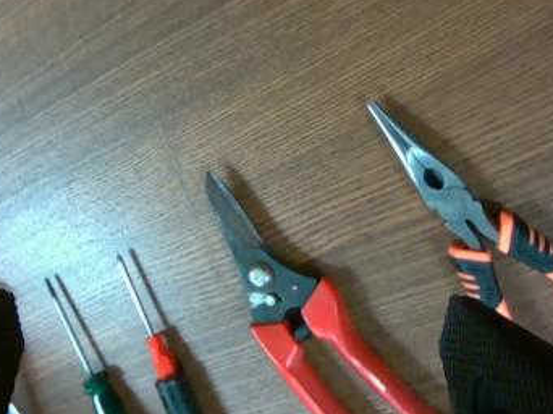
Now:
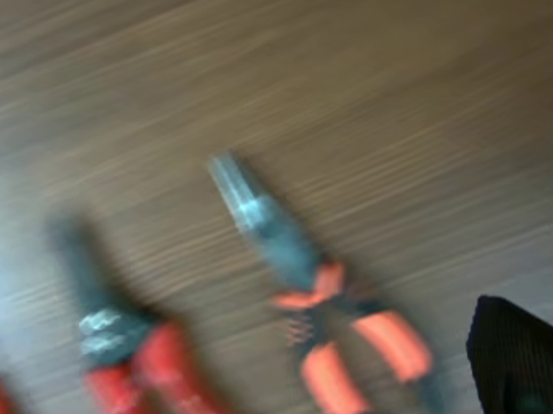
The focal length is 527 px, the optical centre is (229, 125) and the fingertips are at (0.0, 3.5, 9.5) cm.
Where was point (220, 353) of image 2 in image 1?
[385, 310]
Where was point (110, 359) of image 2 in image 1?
[272, 315]
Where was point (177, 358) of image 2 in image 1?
[338, 316]
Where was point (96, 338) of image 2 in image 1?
[257, 294]
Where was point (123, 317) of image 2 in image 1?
[280, 274]
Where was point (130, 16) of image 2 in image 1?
out of view
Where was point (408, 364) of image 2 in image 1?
out of view
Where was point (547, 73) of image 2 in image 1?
out of view
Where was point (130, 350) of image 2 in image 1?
[291, 306]
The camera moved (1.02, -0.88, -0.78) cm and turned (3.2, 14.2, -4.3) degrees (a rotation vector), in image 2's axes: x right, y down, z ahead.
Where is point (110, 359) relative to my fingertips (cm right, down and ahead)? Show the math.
Same point in image 1: (272, 315)
Lens distortion: small, but there's too little parallax to triangulate reliably
Estimated depth ≈ 26.4 cm
Right of the camera = (x − centre x) × depth ÷ focal length = (110 − 229) × 26.4 ÷ 527 = -6.0 cm
Down from the camera = (y − centre y) × depth ÷ focal length = (359 − 125) × 26.4 ÷ 527 = 11.7 cm
From the fingertips = (right, down, depth) − fingertips = (-6.0, 11.7, 26.4) − (0.0, 3.5, 9.5) = (-6.0, 8.2, 16.9) cm
Between the fingers? no
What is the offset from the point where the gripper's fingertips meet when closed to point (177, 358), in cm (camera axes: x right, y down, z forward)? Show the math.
Same point in image 1: (338, 316)
Lens distortion: small, but there's too little parallax to triangulate reliably
Estimated depth ≈ 26.1 cm
Right of the camera = (x − centre x) × depth ÷ focal length = (177 − 229) × 26.1 ÷ 527 = -2.6 cm
Down from the camera = (y − centre y) × depth ÷ focal length = (358 − 125) × 26.1 ÷ 527 = 11.5 cm
From the fingertips = (right, down, depth) − fingertips = (-2.6, 11.5, 26.1) − (0.0, 3.5, 9.5) = (-2.6, 8.0, 16.6) cm
Between the fingers? no
